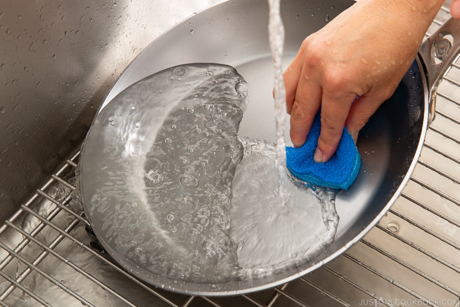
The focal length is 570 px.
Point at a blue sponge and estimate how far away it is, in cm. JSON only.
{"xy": [328, 169], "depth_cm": 51.5}
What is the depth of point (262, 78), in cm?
62.9
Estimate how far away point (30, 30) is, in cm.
57.8
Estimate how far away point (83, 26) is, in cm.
62.6
